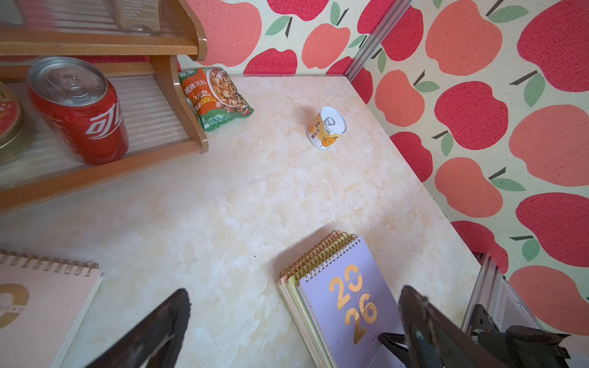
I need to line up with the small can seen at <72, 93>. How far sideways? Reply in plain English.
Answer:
The left-right offset of the small can seen at <72, 93> with respect to the end effector is 20 centimetres to the left.
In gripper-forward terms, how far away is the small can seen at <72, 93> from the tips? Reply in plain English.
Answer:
Projected onto the approach axis, the distance from the fingertips to the small can seen at <72, 93> comes to 14 centimetres.
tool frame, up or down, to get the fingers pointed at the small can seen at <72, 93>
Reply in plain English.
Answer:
In the tool frame, the vertical direction toward the small can seen at <72, 93> is up.
